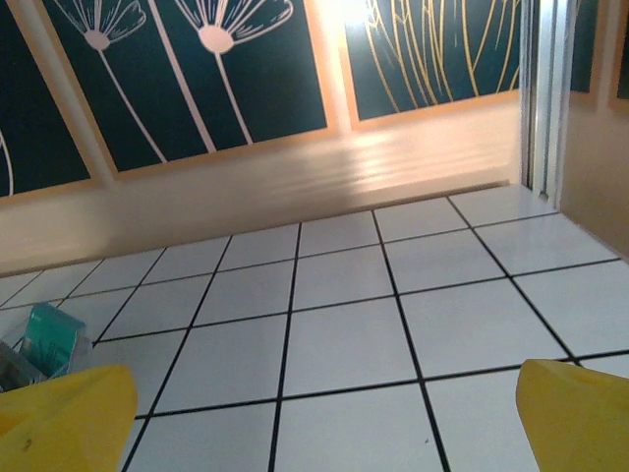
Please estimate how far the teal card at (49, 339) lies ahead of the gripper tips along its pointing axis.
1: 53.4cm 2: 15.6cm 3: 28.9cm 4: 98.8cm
2
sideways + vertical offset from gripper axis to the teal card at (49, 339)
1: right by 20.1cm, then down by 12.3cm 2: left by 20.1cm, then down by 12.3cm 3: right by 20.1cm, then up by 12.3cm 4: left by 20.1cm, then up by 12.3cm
2
